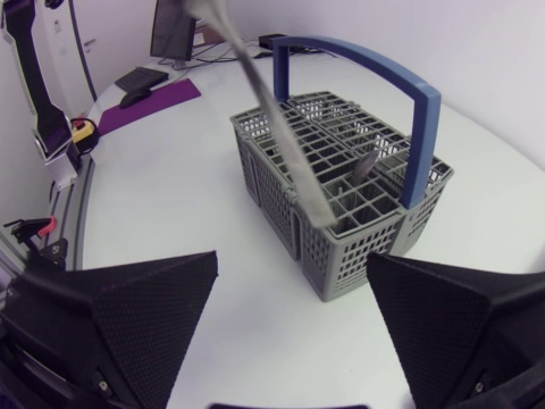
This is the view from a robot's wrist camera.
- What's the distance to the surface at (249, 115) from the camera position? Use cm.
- About 30.4 cm.
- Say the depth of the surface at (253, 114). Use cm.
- Its depth is about 30.6 cm.
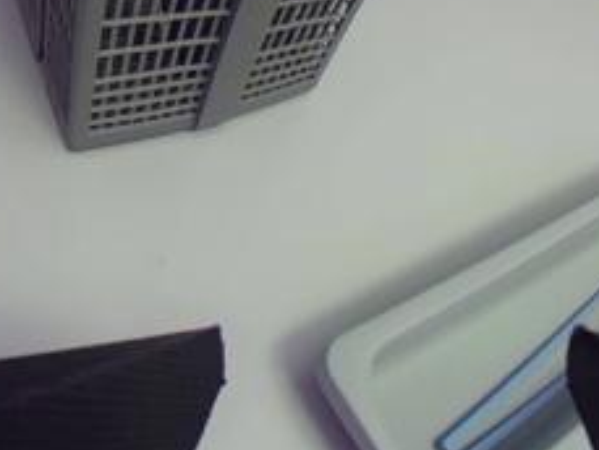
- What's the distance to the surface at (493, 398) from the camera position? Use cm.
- About 25.4 cm.
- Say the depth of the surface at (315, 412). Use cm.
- Its depth is about 23.4 cm.
